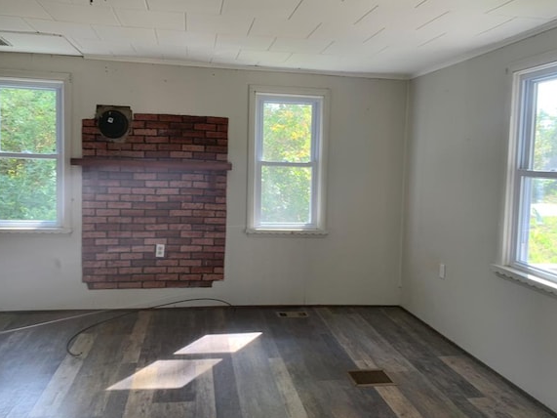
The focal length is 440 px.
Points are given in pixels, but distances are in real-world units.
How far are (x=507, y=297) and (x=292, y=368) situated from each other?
1.51 m

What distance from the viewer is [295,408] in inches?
99.4

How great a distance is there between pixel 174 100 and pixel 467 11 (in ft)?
8.23

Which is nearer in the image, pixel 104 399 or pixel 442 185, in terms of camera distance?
pixel 104 399

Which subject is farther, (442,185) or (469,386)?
(442,185)

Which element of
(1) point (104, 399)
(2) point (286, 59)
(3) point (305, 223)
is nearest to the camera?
(1) point (104, 399)

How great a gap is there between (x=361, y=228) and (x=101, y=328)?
8.31 feet

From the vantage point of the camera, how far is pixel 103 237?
12.9 feet

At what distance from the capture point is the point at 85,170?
3.85 metres

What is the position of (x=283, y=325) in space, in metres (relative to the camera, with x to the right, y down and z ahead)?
(0.04, 1.01, 3.82)

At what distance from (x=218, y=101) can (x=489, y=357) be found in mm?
3019

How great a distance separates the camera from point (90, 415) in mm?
2366

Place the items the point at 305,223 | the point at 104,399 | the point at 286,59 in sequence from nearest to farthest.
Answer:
the point at 104,399, the point at 286,59, the point at 305,223

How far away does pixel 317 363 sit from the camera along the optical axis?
10.2 ft

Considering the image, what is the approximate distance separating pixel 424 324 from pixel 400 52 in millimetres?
2338

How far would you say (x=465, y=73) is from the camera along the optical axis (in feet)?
11.1

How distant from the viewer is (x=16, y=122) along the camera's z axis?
379 centimetres

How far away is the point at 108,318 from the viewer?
381 cm

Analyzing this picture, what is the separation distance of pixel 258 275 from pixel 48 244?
1.92 meters

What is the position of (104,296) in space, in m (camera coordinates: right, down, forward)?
(-1.59, 0.80, 4.00)

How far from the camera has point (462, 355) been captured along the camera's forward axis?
3.34 metres

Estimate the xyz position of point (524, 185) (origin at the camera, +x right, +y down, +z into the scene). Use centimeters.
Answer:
(160, -16, 289)

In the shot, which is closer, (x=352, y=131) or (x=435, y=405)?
(x=435, y=405)
